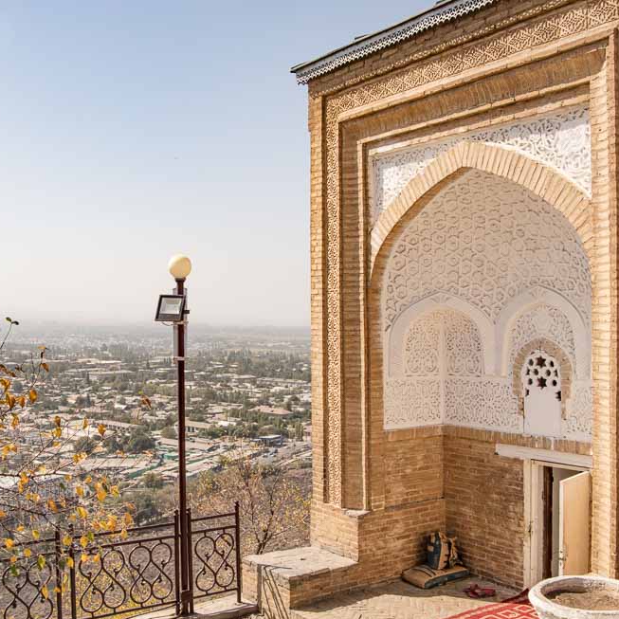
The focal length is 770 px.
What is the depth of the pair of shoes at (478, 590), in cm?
715.6
